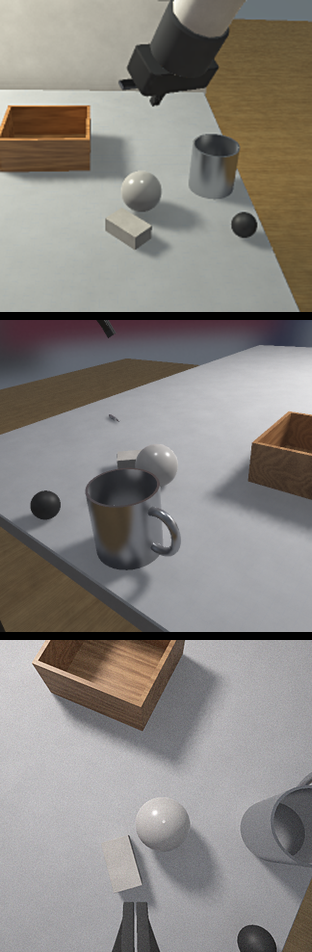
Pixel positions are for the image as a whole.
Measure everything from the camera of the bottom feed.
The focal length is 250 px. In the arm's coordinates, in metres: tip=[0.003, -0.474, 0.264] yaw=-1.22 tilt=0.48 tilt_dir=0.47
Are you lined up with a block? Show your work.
Block: at (121, 863)
Going straight down, the gripper lands at: (145, 868)
Error right in the image: about -0.029 m
Error up in the image: about 0.008 m
Image right, in the arm's axes = (cos(yaw), sin(yaw)) = (cos(-1.22), sin(-1.22)) = (0.344, -0.939)
Image up, in the arm's axes = (-sin(yaw), cos(yaw)) = (0.939, 0.344)
Move = error right * image right + error up * image up = -0.029 * (0.344, -0.939) + 0.008 * (0.939, 0.344) = (-0.002, 0.030) m
Target = tip + move = (0.003, -0.474) + (-0.002, 0.030) = (0.001, -0.444) m
Distance to move = sqrt((-0.002)^2 + 0.030^2) = 0.030 m
Lined up (within 0.02 m)? 0.030 >= 0.02, so no
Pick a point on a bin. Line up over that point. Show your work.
Bin: at (110, 671)
Going straight down, the gripper lands at: (145, 868)
Error right in the image: about -0.047 m
Error up in the image: about 0.298 m
Image right, in the arm's axes = (cos(yaw), sin(yaw)) = (cos(-1.22), sin(-1.22)) = (0.344, -0.939)
Image up, in the arm's axes = (-sin(yaw), cos(yaw)) = (0.939, 0.344)
Move = error right * image right + error up * image up = -0.047 * (0.344, -0.939) + 0.298 * (0.939, 0.344) = (0.264, 0.147) m
Target = tip + move = (0.003, -0.474) + (0.264, 0.147) = (0.267, -0.327) m
Distance to move = sqrt(0.264^2 + 0.147^2) = 0.302 m
Lined up to begin with (within 0.02 m)? 0.302 >= 0.02, so no
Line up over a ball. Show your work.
Ball: at (162, 824)
Going straight down, the gripper lands at: (145, 868)
Error right in the image: about 0.021 m
Error up in the image: about 0.053 m
Image right, in the arm's axes = (cos(yaw), sin(yaw)) = (cos(-1.22), sin(-1.22)) = (0.344, -0.939)
Image up, in the arm's axes = (-sin(yaw), cos(yaw)) = (0.939, 0.344)
Move = error right * image right + error up * image up = 0.021 * (0.344, -0.939) + 0.053 * (0.939, 0.344) = (0.057, -0.001) m
Target = tip + move = (0.003, -0.474) + (0.057, -0.001) = (0.060, -0.475) m
Distance to move = sqrt(0.057^2 + (-0.001)^2) = 0.057 m
Lined up to begin with (within 0.02 m)? 0.057 >= 0.02, so no
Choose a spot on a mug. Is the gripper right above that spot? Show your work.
Mug: at (295, 824)
Going straight down, the gripper lands at: (145, 868)
Error right in the image: about 0.195 m
Error up in the image: about 0.054 m
Image right, in the arm's axes = (cos(yaw), sin(yaw)) = (cos(-1.22), sin(-1.22)) = (0.344, -0.939)
Image up, in the arm's axes = (-sin(yaw), cos(yaw)) = (0.939, 0.344)
Move = error right * image right + error up * image up = 0.195 * (0.344, -0.939) + 0.054 * (0.939, 0.344) = (0.118, -0.165) m
Target = tip + move = (0.003, -0.474) + (0.118, -0.165) = (0.121, -0.639) m
Distance to move = sqrt(0.118^2 + (-0.165)^2) = 0.203 m
Lined up (within 0.02 m)? 0.203 >= 0.02, so no
